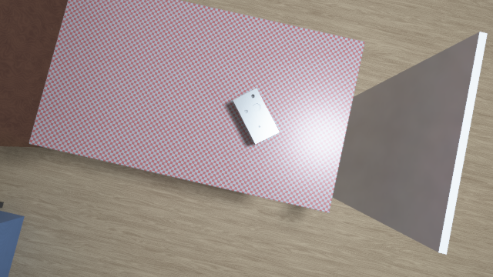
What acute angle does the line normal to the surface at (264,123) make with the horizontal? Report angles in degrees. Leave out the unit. 89
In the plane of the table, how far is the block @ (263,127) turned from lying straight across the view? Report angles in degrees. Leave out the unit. 63
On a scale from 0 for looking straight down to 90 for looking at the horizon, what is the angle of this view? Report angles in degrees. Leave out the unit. 3
